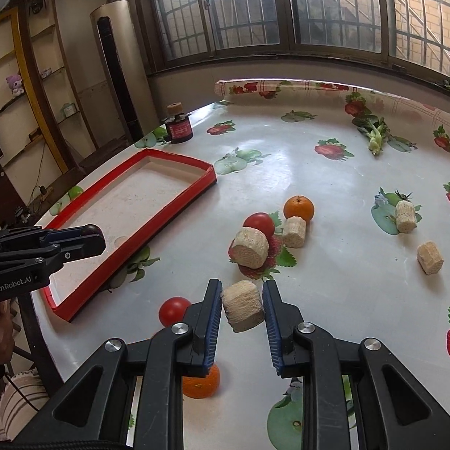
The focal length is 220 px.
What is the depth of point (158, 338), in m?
0.068
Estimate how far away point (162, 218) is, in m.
0.271
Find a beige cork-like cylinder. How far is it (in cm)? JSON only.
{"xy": [243, 305], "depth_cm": 10.7}
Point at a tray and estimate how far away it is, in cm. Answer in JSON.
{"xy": [177, 205], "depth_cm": 28.6}
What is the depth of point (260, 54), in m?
1.194
